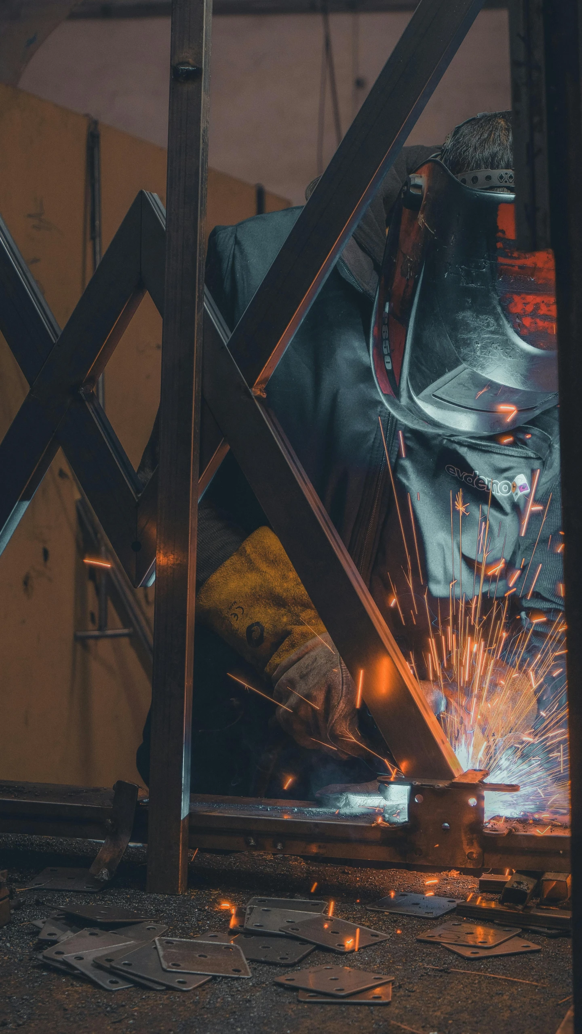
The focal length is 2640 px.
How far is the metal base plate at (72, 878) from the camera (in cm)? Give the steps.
Endpoints: (34, 877), (106, 882)
Real size ≈ 7.6 cm
Size in the image = √((106 - 34)² + (882 - 877)²) = 72 px
Distance from the camera = focal length × real size / size in the image = 2640 × 7.6 / 72 = 278.7 cm
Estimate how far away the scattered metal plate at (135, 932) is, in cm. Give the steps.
Endpoints: (110, 931), (165, 931)
Real size ≈ 5.6 cm
Size in the image = 165 - 110 = 55 px
Distance from the camera = focal length × real size / size in the image = 2640 × 5.6 / 55 = 268.8 cm
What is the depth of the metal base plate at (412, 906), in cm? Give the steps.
Endpoints: (366, 907), (458, 898)
Real size ≈ 9.5 cm
Size in the image = √((458 - 366)² + (907 - 898)²) = 92 px
Distance from the camera = focal length × real size / size in the image = 2640 × 9.5 / 92 = 272.6 cm
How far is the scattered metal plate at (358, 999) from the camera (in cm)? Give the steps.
Endpoints: (297, 1000), (392, 992)
Real size ≈ 9.2 cm
Size in the image = √((392 - 297)² + (1000 - 992)²) = 95 px
Distance from the camera = focal length × real size / size in the image = 2640 × 9.2 / 95 = 255.7 cm
